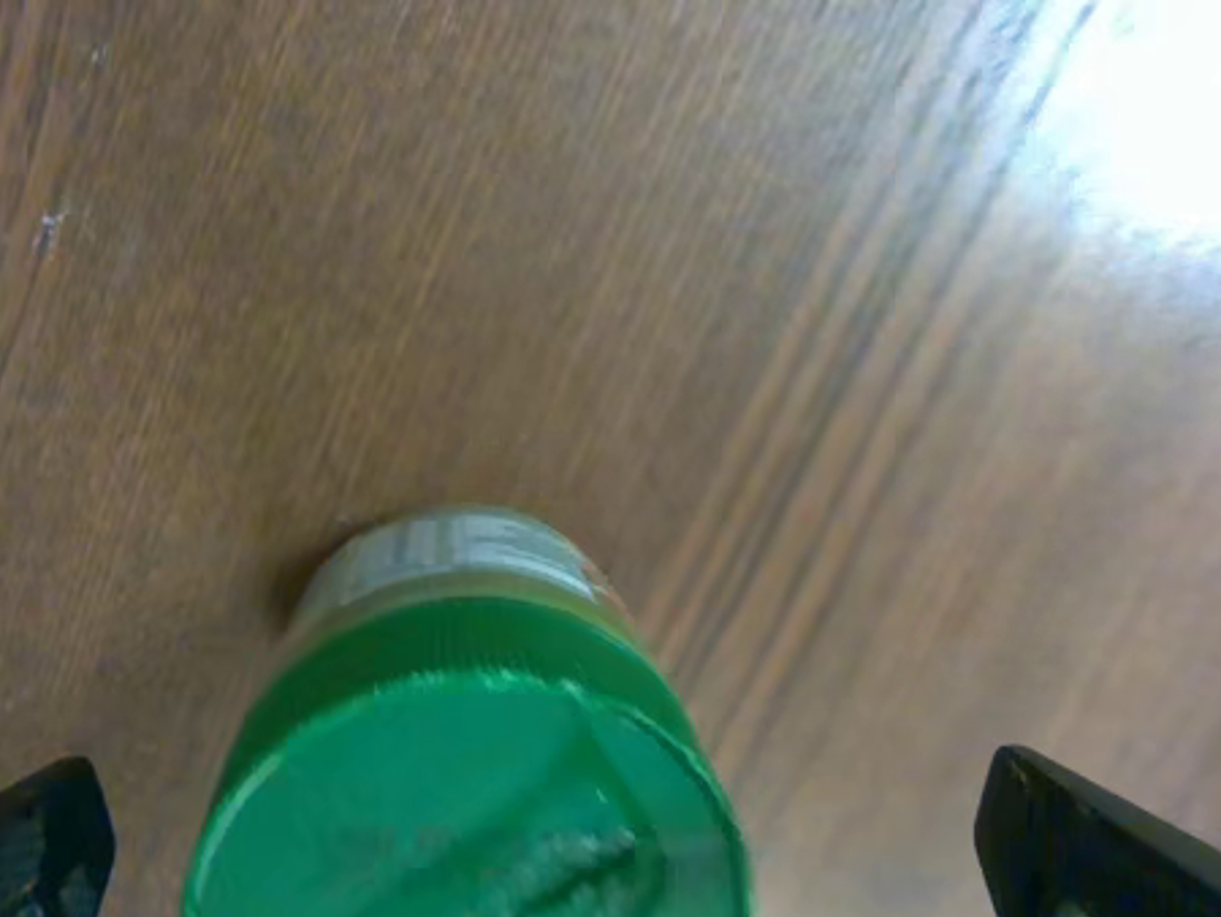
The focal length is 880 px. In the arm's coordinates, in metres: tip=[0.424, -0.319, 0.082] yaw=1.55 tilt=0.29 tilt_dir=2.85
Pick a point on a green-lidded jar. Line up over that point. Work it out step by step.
Green-lidded jar: at (473, 823)
Going straight down, the gripper lands at: (541, 791)
Error right in the picture ≈ -0.007 m
Error up in the picture ≈ -0.003 m
Picture right, in the arm's axes = (cos(yaw), sin(yaw)) = (cos(1.55), sin(1.55)) = (0.021, 1.000)
Picture up, in the arm's axes = (-sin(yaw), cos(yaw)) = (-1.000, 0.021)
Move = error right * picture right + error up * picture up = -0.007 * (0.021, 1.000) + (-0.003) * (-1.000, 0.021) = (0.003, -0.007) m
New position = tip + move = (0.424, -0.319) + (0.003, -0.007) = (0.427, -0.326) m
Length of the move = sqrt(0.003^2 + (-0.007)^2) = 0.008 m
Lined up before the move (within 0.02 m)? 0.008 < 0.02, so yes
